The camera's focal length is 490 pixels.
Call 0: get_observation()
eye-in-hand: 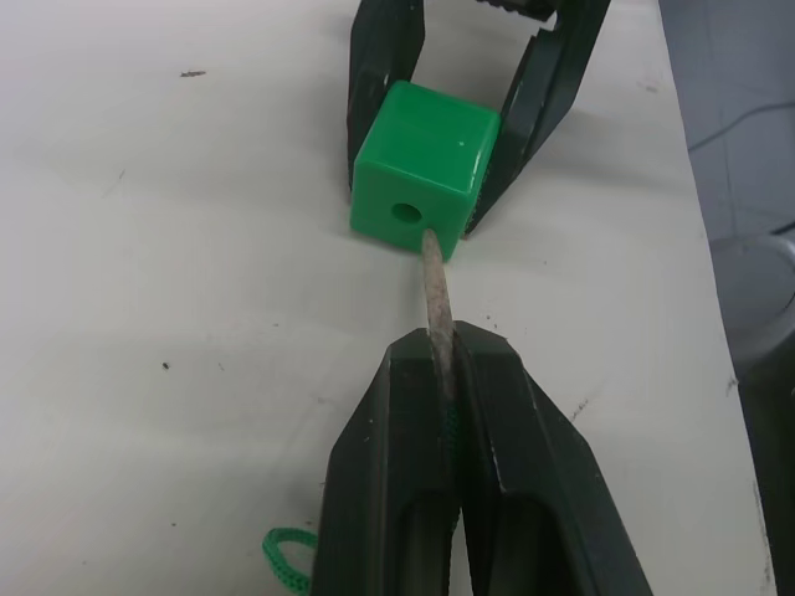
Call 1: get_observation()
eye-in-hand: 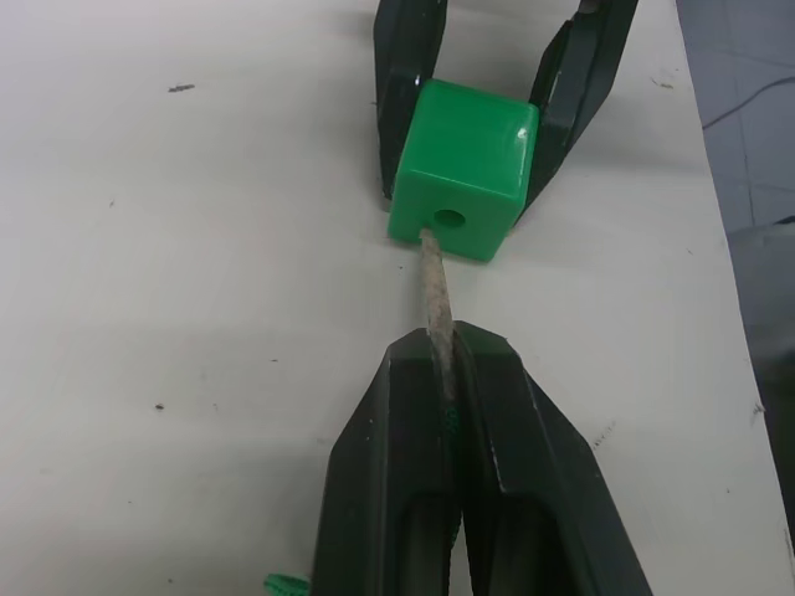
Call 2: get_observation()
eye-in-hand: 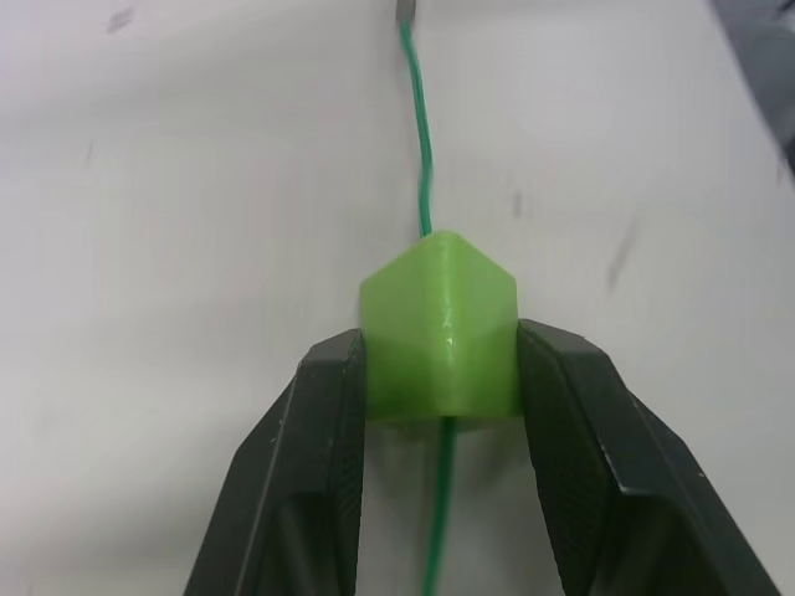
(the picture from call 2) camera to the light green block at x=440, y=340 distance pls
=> The estimated depth of the light green block at x=440, y=340 from the camera is 0.080 metres.
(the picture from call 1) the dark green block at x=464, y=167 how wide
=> To grasp the dark green block at x=464, y=167, the gripper must open about 0.030 metres.
